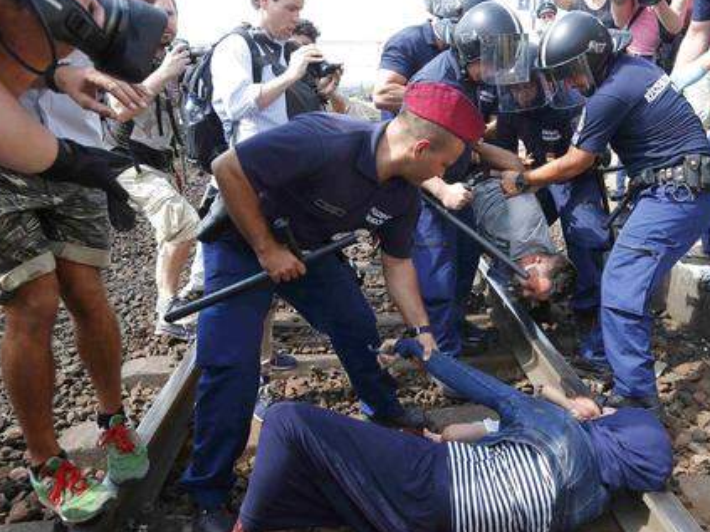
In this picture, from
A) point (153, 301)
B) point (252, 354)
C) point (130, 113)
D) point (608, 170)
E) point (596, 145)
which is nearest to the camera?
point (130, 113)

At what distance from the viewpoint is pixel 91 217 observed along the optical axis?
8.27ft

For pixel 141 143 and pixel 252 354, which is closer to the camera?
pixel 252 354

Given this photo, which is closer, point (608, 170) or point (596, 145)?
point (596, 145)

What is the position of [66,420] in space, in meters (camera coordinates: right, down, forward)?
(-1.45, 0.78, 3.34)

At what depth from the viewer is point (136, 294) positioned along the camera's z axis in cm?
518

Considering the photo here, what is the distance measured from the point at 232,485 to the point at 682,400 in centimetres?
234

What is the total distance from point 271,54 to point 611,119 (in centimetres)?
194

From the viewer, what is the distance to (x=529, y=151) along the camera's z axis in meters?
4.54

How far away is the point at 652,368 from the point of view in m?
3.23

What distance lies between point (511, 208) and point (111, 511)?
8.94 feet

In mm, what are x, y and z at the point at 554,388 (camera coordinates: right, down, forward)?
(899, 552, 2947)

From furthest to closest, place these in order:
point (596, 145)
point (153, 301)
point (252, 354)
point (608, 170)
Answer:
1. point (153, 301)
2. point (608, 170)
3. point (596, 145)
4. point (252, 354)

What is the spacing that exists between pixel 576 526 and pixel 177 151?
12.5 ft

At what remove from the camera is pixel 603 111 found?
342 cm

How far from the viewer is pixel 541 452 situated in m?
2.37

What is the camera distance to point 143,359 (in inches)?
154

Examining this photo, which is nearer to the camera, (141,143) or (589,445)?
(589,445)

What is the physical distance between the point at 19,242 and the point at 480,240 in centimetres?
227

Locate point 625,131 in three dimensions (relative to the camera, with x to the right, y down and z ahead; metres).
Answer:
(1.46, -0.72, 3.55)

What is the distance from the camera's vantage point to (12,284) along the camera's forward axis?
230 cm

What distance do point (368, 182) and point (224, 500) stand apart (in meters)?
1.37

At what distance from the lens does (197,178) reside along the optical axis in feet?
39.7
